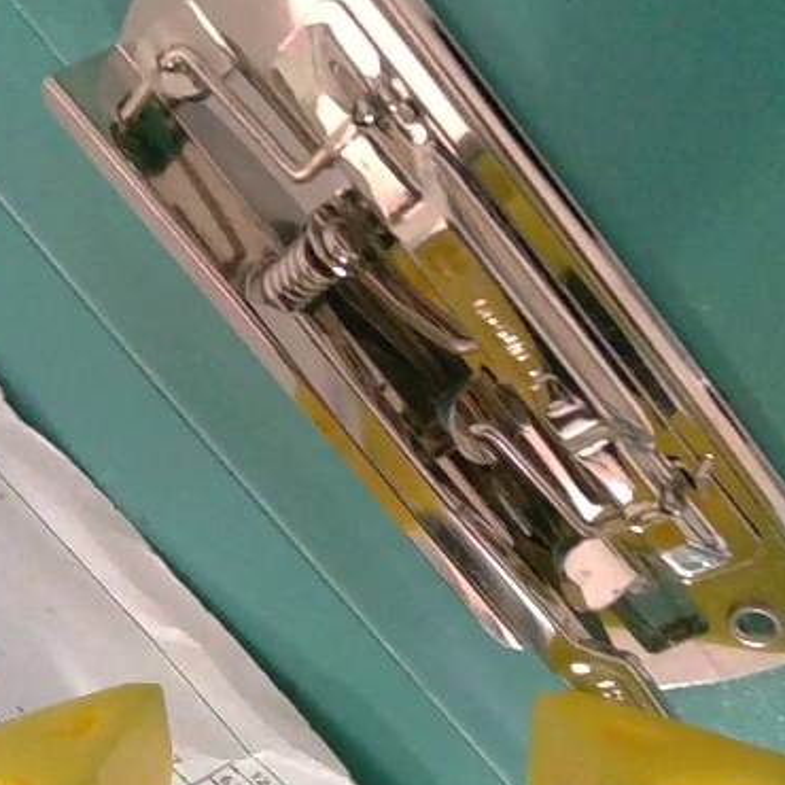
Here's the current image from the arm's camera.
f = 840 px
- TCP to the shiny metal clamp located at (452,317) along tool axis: 1 centimetre
